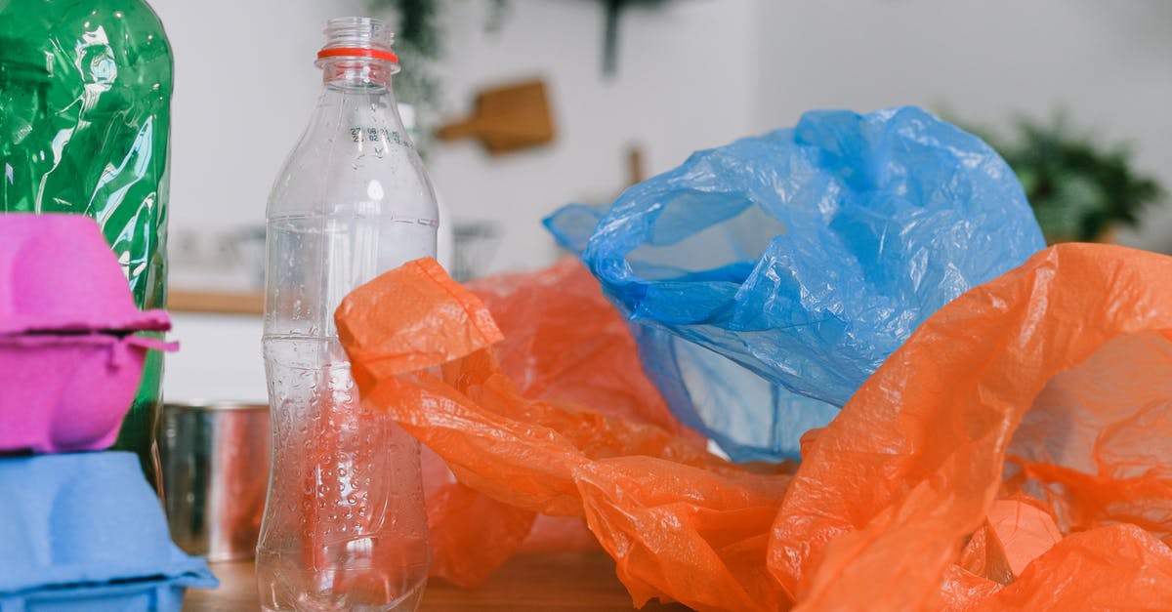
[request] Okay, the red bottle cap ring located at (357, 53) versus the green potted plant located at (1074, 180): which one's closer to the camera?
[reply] The red bottle cap ring.
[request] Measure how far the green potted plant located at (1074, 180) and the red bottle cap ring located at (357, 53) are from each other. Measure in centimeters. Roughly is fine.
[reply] ~133 cm.
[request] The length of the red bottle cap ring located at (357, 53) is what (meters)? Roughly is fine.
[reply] ~0.03 m.
